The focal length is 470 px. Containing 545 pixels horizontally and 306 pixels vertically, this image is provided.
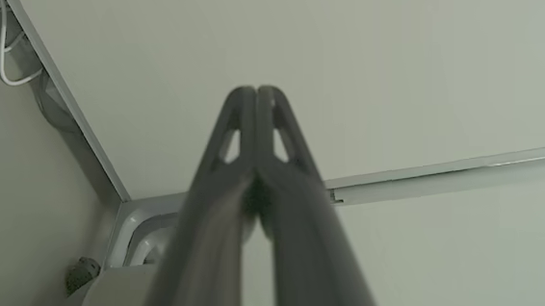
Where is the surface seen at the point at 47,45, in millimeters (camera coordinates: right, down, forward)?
(-368, -174, 745)

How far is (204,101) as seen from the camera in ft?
2.655

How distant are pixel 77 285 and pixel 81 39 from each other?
0.440 meters

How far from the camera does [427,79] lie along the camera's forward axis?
76.6 centimetres

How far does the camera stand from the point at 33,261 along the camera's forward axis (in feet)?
2.584

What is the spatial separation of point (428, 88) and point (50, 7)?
62.4cm

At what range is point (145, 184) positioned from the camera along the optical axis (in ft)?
3.109

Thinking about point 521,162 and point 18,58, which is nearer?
point 18,58

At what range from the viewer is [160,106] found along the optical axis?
81.8 centimetres

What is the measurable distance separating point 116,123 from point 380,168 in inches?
19.49

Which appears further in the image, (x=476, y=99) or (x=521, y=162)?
(x=521, y=162)

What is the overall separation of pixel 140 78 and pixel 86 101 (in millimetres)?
116

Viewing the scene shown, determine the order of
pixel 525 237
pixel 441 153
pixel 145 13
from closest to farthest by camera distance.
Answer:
1. pixel 145 13
2. pixel 441 153
3. pixel 525 237

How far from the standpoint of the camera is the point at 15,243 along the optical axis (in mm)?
752

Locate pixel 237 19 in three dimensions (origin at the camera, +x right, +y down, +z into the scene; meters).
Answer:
(-0.053, -0.206, 0.704)

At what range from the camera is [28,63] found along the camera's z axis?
0.812 m

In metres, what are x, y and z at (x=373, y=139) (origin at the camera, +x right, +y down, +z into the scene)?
(0.182, -0.026, 0.853)

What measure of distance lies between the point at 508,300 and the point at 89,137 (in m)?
0.974

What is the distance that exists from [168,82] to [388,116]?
0.384 metres

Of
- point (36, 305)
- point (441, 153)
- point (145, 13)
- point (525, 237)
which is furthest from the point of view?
point (525, 237)

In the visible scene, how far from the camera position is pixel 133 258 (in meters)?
0.975

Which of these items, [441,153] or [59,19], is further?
[441,153]

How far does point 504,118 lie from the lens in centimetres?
81.4
